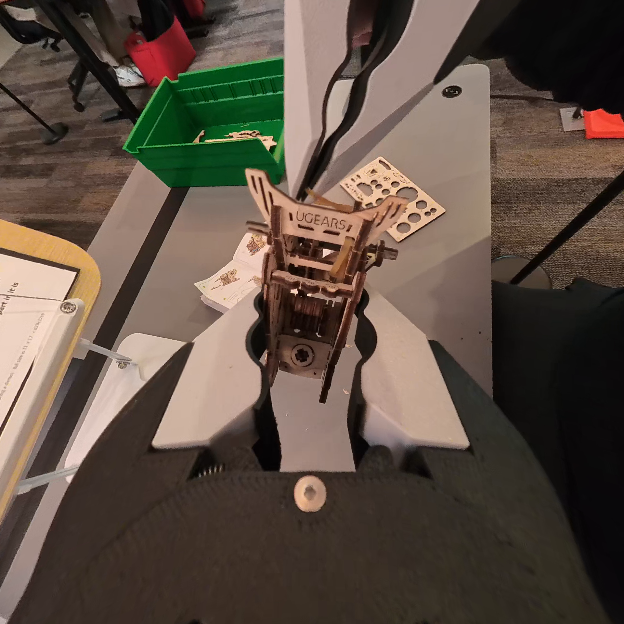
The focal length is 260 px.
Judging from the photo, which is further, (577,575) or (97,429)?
(97,429)

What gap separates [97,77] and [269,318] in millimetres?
2616

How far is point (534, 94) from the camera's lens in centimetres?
131.4

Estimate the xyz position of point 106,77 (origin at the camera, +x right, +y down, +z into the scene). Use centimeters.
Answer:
(-135.9, -155.0, 172.8)

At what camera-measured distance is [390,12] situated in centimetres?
9.7

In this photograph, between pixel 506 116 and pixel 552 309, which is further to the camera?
pixel 506 116

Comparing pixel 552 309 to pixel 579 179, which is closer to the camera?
pixel 552 309

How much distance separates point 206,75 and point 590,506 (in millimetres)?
861

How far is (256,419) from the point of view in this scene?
0.07 metres

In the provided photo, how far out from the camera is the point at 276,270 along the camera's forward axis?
112mm

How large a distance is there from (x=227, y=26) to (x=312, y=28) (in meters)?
3.40

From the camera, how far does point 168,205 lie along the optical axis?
554 millimetres

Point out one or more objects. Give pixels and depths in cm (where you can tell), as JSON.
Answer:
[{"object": "punched-out plywood sheet", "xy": [424, 198], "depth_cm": 41.9}, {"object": "half-built brown laser-cut wooden model", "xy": [312, 287], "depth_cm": 10.7}, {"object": "green plastic bin", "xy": [209, 135]}, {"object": "tan rubber band", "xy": [322, 201]}, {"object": "long grey table", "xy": [216, 236], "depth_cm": 49.2}, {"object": "folded paper instruction booklet", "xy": [229, 287], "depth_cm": 41.6}]

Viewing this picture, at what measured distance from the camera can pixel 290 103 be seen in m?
0.10

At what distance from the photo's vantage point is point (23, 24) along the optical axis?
6.152ft

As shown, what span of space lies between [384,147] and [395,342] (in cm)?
51.3

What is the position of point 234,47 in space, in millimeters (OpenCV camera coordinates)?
(-636, -2180, 2157)

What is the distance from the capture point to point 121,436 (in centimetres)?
6.3
